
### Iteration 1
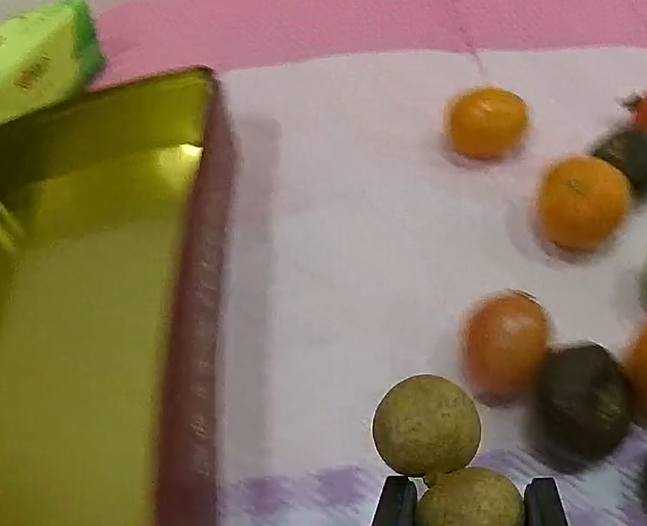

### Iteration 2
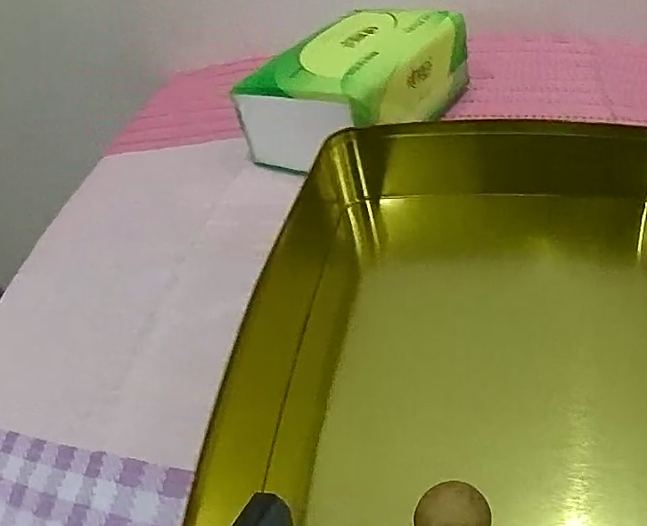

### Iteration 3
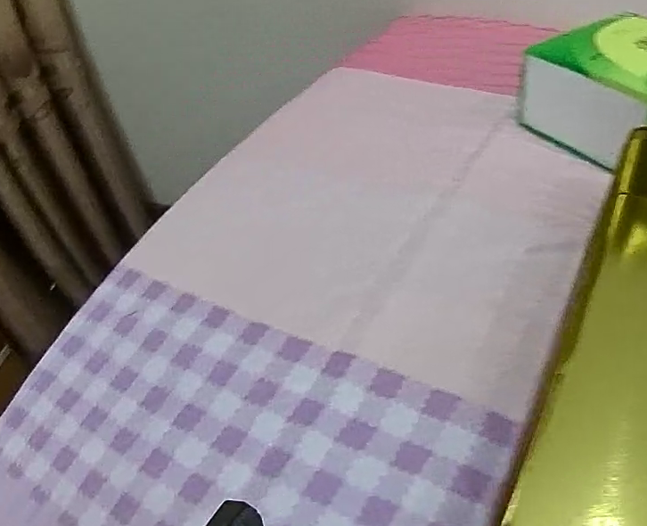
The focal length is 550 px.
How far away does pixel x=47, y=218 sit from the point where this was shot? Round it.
approx. 96 cm

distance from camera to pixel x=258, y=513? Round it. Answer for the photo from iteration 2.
approx. 9 cm

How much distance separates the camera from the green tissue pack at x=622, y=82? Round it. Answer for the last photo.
approx. 27 cm

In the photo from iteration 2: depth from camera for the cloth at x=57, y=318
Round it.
approx. 32 cm

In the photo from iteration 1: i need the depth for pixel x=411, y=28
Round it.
approx. 34 cm

